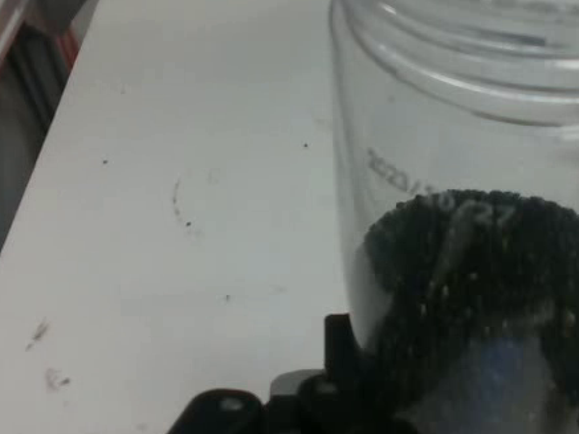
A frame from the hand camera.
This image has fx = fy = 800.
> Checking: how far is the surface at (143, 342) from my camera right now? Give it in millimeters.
440 mm
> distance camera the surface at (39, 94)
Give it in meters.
1.068 m
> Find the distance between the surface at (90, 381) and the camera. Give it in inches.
16.8 in
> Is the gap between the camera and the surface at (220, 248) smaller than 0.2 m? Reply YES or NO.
NO
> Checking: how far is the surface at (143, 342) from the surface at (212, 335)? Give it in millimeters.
37 mm
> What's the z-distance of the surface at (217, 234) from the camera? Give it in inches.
19.4 in
